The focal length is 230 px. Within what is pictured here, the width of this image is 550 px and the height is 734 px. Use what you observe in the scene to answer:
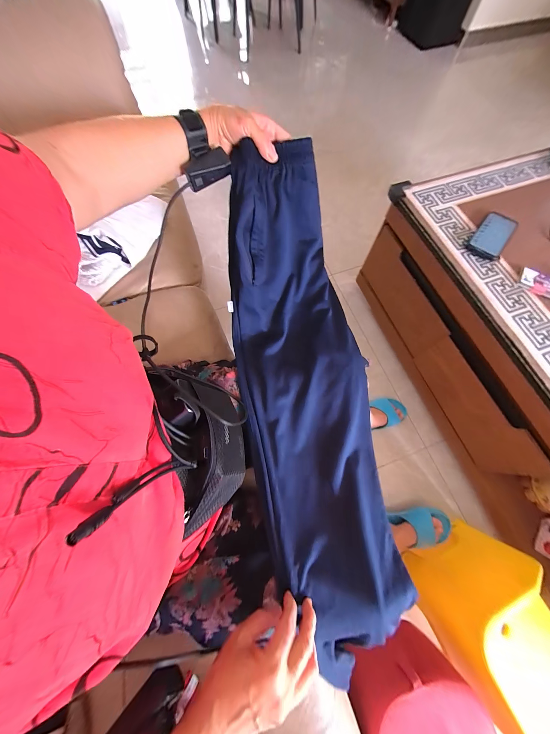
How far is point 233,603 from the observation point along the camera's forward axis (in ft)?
1.04

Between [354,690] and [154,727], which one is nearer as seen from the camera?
[154,727]

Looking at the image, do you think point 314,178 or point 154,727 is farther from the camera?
point 314,178

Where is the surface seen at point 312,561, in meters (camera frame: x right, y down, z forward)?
(0.056, 0.290, 0.347)

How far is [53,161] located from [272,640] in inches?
23.03

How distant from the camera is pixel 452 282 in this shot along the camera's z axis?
59.2cm

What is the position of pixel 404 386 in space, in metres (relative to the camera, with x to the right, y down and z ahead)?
(0.505, 0.077, 0.902)

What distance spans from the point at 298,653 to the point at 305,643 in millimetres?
13

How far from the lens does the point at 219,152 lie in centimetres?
35.9

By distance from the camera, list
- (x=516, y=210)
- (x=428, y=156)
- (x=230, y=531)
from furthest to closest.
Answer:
(x=428, y=156) → (x=516, y=210) → (x=230, y=531)

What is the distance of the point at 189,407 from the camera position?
302 millimetres

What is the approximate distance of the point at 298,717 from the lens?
0.33 metres

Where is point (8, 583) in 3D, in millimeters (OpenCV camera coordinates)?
(-157, 127, 136)

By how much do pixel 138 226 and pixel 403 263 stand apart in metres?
0.76

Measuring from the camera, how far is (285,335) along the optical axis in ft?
1.51

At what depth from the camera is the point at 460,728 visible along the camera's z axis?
443 millimetres

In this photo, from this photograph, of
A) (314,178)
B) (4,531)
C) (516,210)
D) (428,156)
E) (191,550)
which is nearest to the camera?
(4,531)

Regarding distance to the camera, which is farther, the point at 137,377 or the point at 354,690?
the point at 354,690

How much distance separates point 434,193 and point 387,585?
0.90 m

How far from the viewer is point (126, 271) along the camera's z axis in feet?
1.84

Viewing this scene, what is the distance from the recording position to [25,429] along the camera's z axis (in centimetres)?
14.8

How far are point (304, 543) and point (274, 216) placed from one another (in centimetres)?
54.3

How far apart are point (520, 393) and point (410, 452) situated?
36.1 centimetres
